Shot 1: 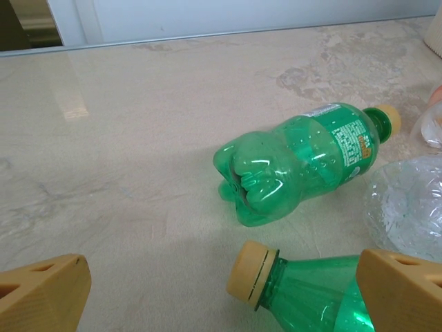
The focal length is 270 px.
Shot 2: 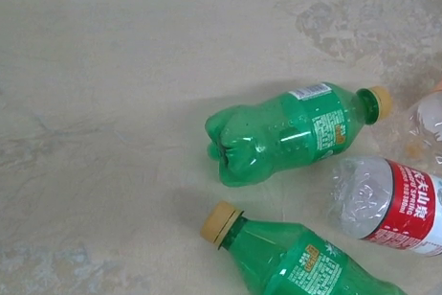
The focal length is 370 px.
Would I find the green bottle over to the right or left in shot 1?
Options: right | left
right
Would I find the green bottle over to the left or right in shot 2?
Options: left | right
right
